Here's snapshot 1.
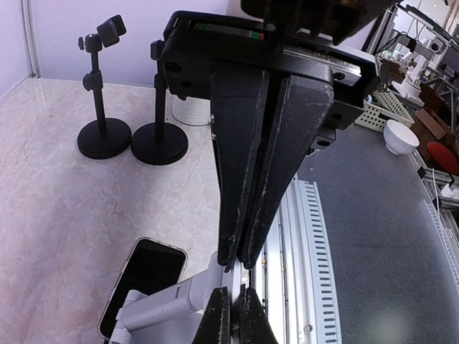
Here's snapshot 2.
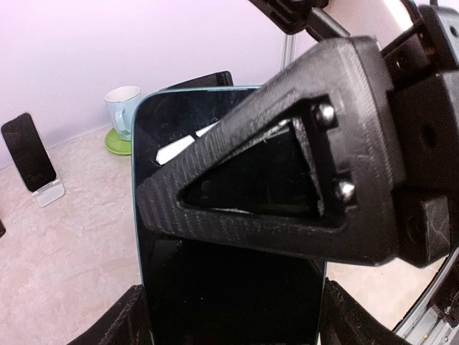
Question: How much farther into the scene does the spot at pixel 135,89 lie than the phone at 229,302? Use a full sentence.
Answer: Measured from the camera, the spot at pixel 135,89 sits behind the phone at 229,302 by 434mm.

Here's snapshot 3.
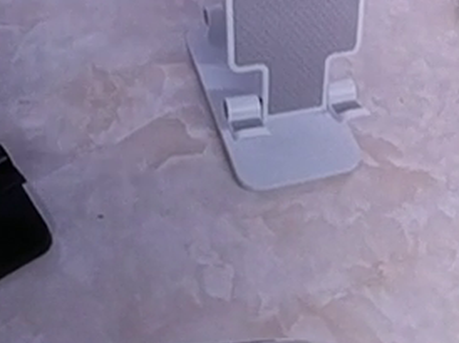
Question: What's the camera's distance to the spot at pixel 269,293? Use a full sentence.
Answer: The distance between the lens and the spot at pixel 269,293 is 260mm.

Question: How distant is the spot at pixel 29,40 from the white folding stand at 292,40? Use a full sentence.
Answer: As the crow flies, the white folding stand at 292,40 to the spot at pixel 29,40 is 161mm.

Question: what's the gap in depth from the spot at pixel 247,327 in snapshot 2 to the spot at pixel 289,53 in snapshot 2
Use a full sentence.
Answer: Relative to the spot at pixel 247,327 in snapshot 2, the spot at pixel 289,53 in snapshot 2 is further back by 694mm.

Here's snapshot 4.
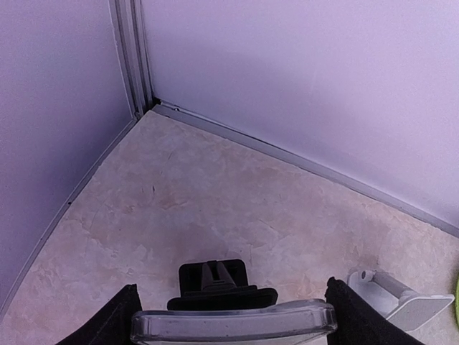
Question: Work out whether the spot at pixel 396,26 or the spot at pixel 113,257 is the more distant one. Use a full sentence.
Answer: Of the spot at pixel 396,26 and the spot at pixel 113,257, the camera is farther from the spot at pixel 113,257.

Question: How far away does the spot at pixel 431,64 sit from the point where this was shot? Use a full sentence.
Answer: Measured from the camera, the spot at pixel 431,64 is 184mm away.

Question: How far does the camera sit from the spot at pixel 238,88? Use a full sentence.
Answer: The distance between the lens and the spot at pixel 238,88 is 330mm.

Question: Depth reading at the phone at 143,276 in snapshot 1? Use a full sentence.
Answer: By my estimate, the phone at 143,276 in snapshot 1 is 290mm from the camera.

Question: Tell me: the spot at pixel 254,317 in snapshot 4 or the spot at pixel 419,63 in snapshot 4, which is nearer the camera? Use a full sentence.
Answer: Of the spot at pixel 254,317 in snapshot 4 and the spot at pixel 419,63 in snapshot 4, the lower depth value goes to the spot at pixel 254,317 in snapshot 4.

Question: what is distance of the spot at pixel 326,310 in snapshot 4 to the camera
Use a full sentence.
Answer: The distance from the camera to the spot at pixel 326,310 in snapshot 4 is 71mm.

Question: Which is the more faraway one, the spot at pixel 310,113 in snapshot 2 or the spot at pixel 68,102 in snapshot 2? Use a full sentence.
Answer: As for the spot at pixel 310,113 in snapshot 2 and the spot at pixel 68,102 in snapshot 2, the farther away is the spot at pixel 68,102 in snapshot 2.

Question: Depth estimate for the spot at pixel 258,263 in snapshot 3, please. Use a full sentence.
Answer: The camera's distance to the spot at pixel 258,263 in snapshot 3 comes out to 267mm.

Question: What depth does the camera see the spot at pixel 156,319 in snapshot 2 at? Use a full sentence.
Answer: Looking through the camera, the spot at pixel 156,319 in snapshot 2 is about 90mm away.

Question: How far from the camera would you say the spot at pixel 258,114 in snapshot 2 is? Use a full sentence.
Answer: The picture puts the spot at pixel 258,114 in snapshot 2 at a depth of 67mm.

